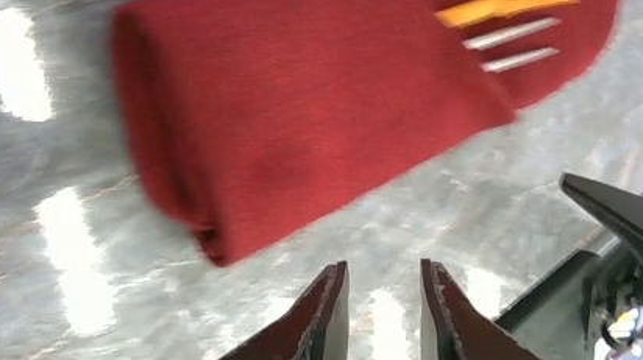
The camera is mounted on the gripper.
Prompt: What's the sideways correction so the jaws line up with the case?
Response: 2.5 centimetres to the left

Prompt: Still short of the case after the jaws advance 8 centimetres straight ahead? (yes/no)
Response: no

